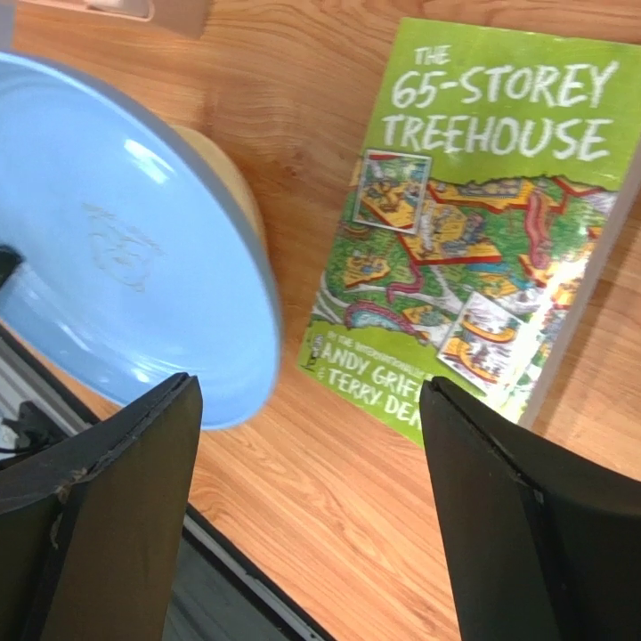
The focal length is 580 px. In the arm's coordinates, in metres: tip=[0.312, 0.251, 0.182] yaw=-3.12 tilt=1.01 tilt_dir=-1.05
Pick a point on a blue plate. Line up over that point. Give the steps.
Blue plate: pixel (49, 172)
Spot straight below the gripper: (499, 343)
Error right in the picture ≈ -0.158 m
Error up in the picture ≈ 0.078 m
Picture right, in the arm's axes = (cos(yaw), sin(yaw)) = (cos(-3.12), sin(-3.12)) = (-1.000, -0.022)
Picture up, in the arm's axes = (-sin(yaw), cos(yaw)) = (0.022, -1.000)
Move = error right × picture right + error up × picture up = -0.158 × (-1.000, -0.022) + 0.078 × (0.022, -1.000) = (0.160, -0.075) m
Goal = tip + move = (0.312, 0.251) + (0.160, -0.075) = (0.472, 0.176) m
Distance to move = √(0.160² + (-0.075)²) = 0.177 m
Lined up before moving (within 0.02 m)? 0.177 ≥ 0.02, so no
